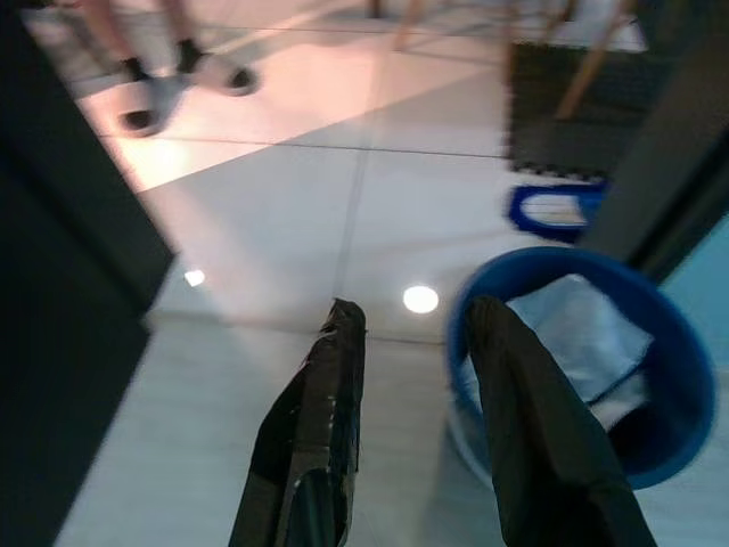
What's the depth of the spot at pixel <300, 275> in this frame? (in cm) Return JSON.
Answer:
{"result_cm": 90.4}
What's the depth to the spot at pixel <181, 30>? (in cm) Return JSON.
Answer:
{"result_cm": 114.3}
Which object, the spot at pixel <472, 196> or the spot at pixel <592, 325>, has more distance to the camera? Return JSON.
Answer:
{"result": "spot at pixel <472, 196>"}
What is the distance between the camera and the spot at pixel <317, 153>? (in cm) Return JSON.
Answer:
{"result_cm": 108.6}
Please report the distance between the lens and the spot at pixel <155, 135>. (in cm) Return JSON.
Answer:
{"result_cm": 112.4}
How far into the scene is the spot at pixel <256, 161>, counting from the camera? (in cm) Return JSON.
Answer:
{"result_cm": 107.1}
